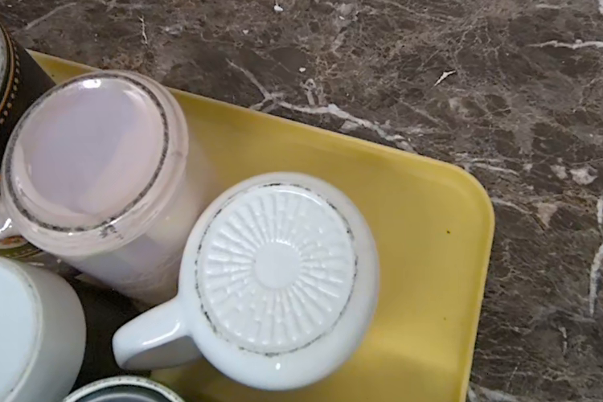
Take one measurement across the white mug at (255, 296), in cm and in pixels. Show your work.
True size ~ 8.5 cm
Edge pixels: (185, 246), (345, 360)
Size in pixels = sqrt((345 - 185)**2 + (360 - 246)**2) = 196 px
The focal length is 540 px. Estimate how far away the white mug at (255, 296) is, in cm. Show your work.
Depth = focal length * true size / size in pixels = 540 * 8.5 / 196 = 23.4 cm
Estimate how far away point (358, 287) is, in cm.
23.5
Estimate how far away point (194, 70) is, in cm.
39.5
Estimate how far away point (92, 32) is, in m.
0.414
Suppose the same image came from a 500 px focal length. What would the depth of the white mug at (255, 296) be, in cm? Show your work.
Depth = focal length * true size / size in pixels = 500 * 8.5 / 196 = 21.7 cm
